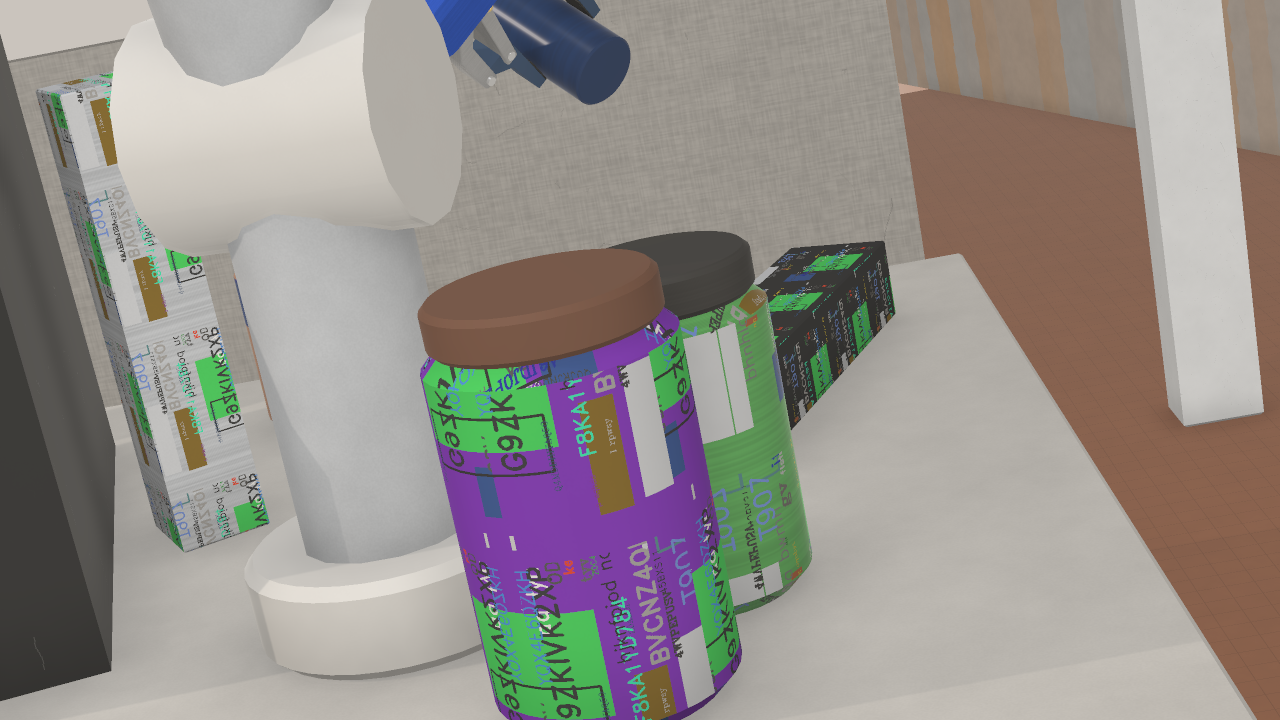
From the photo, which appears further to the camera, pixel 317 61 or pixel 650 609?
pixel 317 61

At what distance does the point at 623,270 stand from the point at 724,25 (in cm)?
77.8

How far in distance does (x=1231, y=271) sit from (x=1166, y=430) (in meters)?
0.230

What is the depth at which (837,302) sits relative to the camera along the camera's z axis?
895 mm

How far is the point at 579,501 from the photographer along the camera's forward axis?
1.878 feet

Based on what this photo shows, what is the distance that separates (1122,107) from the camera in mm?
4452

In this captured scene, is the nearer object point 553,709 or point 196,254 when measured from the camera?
point 553,709

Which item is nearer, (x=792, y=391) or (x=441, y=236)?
(x=792, y=391)

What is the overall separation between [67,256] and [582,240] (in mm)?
360

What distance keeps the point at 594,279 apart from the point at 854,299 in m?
0.349

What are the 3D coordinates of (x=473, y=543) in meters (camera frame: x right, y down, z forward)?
(-0.050, 0.055, 0.593)

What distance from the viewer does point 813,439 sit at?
0.822 meters

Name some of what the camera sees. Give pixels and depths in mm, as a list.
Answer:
- jar (579, 488): 571 mm

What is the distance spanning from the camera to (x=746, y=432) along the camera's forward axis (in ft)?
2.137

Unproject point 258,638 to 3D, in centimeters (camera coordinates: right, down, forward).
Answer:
(-14.0, 10.2, 72.9)

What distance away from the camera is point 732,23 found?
1.338 m

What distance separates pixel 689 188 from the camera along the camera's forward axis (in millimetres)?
1370

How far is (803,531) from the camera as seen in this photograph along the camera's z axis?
0.680m
